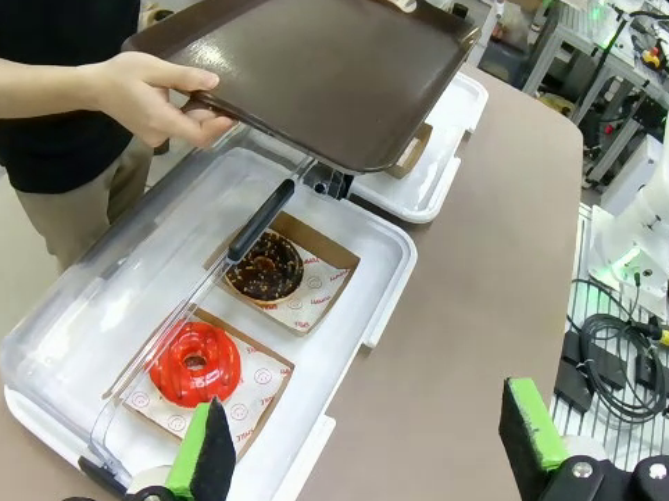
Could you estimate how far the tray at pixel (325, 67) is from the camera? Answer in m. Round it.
About 0.54 meters
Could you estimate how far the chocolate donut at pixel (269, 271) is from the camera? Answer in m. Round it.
About 0.57 meters
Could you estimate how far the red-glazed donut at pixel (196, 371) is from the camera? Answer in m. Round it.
About 0.48 meters
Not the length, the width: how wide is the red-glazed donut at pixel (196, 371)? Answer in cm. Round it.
About 8 centimeters
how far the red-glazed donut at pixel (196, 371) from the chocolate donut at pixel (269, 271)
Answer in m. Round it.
About 0.15 meters
